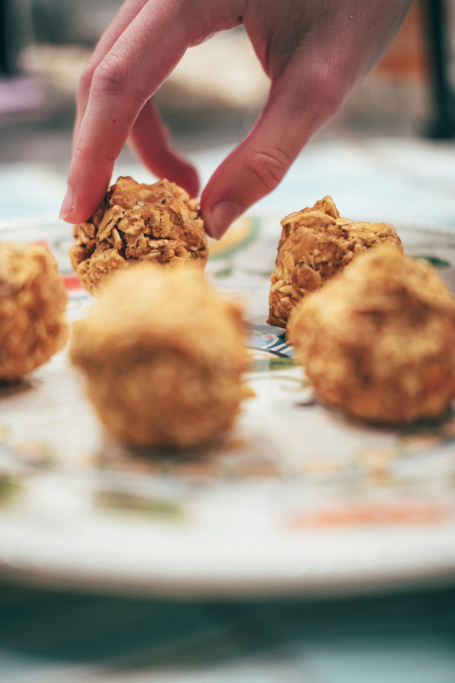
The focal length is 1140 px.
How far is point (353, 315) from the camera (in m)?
0.27
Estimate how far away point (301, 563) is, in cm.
21.9
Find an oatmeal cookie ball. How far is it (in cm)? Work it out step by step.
Position in the image: (161, 356)
Edges: (134, 268), (189, 445)
Size in the image = √((189 − 134)² + (445 − 268)²) = 185 px
True size ≈ 4.1 cm
Depth = focal length × true size / size in the image = 1140 × 4.1 / 185 = 25.3 cm
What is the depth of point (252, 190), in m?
0.35
